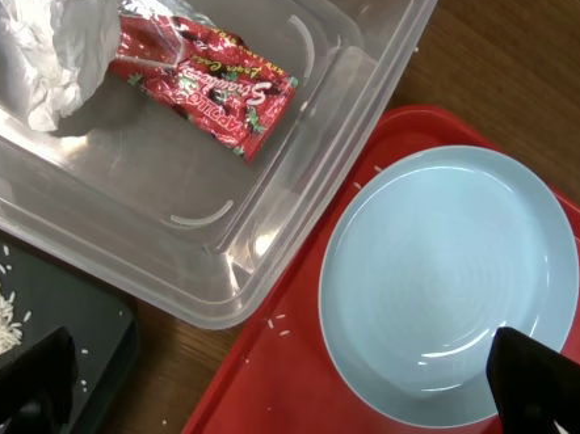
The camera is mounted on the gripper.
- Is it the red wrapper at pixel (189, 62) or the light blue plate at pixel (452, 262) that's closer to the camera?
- The red wrapper is the nearer one.
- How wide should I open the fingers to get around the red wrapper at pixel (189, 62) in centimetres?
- I'd put it at 5.1 cm.
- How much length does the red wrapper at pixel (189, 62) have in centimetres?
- 9.8 cm, roughly.
